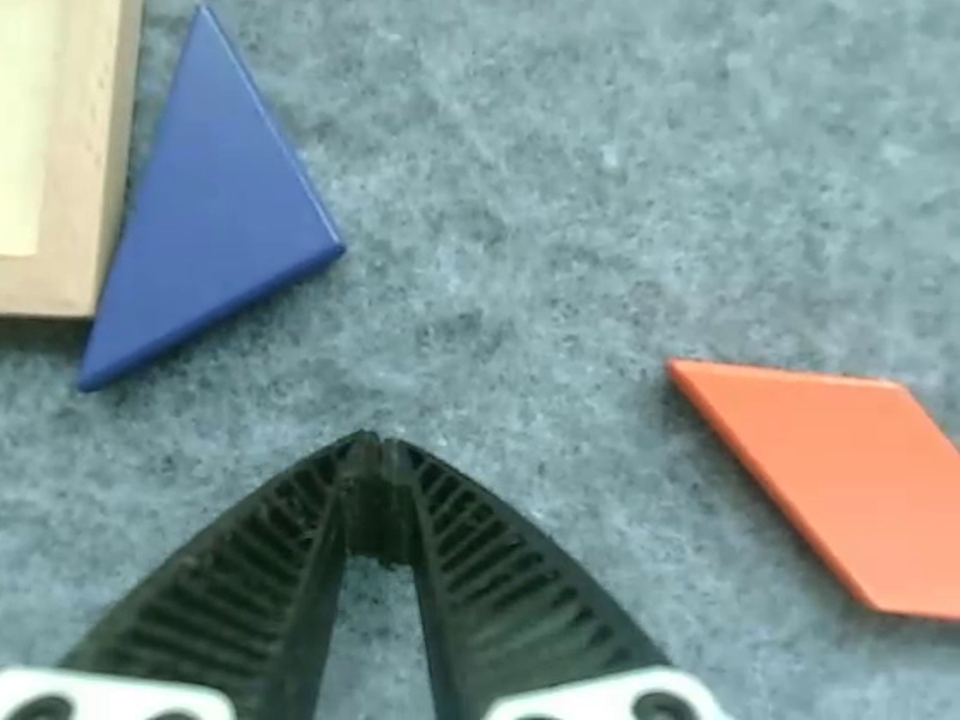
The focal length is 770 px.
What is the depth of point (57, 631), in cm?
12.5
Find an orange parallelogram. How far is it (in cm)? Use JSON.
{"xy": [844, 479], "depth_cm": 12.1}
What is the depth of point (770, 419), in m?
0.122
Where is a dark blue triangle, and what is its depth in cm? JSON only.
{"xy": [203, 206], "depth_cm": 12.3}
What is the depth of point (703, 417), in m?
0.130
